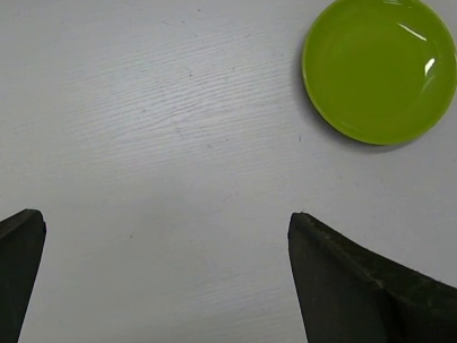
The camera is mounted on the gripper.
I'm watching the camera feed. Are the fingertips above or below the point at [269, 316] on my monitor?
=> above
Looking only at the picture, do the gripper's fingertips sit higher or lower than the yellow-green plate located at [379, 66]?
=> lower
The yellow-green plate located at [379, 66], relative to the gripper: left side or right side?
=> right
